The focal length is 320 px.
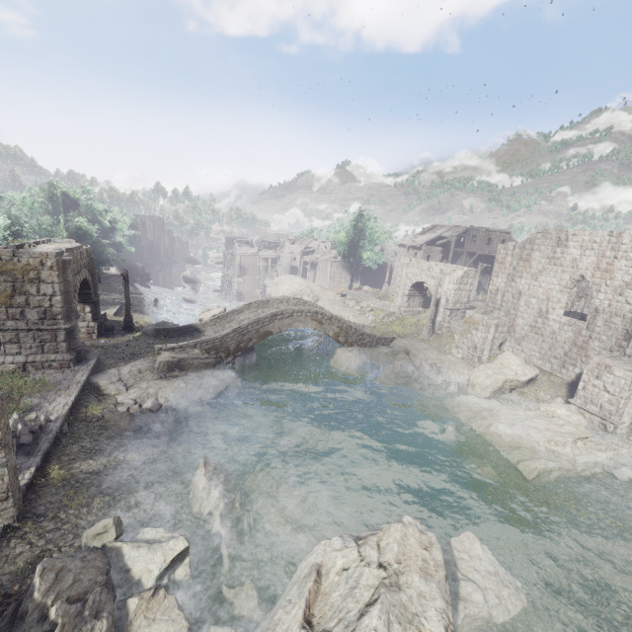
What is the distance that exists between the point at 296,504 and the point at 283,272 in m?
61.8

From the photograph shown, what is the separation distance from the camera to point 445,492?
1391 cm

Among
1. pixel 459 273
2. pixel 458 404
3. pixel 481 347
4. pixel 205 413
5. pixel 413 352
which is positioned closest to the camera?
pixel 205 413

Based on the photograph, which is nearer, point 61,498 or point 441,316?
point 61,498

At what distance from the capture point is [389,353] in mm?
26344

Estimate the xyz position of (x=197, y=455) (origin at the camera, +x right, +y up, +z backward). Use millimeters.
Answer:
(-5254, -6222, -14070)

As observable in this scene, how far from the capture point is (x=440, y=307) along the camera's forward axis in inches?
1188

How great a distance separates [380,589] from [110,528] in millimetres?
7377

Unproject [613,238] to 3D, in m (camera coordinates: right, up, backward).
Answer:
(17.75, 4.62, -18.84)

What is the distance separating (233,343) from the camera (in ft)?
74.3

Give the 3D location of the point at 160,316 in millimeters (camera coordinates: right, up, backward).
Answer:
(-16734, -53, -34000)

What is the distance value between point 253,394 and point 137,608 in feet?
44.3

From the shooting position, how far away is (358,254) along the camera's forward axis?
169ft

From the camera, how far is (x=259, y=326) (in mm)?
23172

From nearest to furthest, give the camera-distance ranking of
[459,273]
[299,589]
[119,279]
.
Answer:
[299,589]
[459,273]
[119,279]

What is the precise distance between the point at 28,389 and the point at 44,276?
543 centimetres

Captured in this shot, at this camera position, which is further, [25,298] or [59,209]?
[59,209]

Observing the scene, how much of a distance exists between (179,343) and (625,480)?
24.7 meters

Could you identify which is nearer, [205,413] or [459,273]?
[205,413]

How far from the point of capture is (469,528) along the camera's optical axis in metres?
12.2

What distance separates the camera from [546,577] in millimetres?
10469

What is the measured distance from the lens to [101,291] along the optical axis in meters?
38.5

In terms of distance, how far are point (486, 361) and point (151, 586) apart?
24.2m
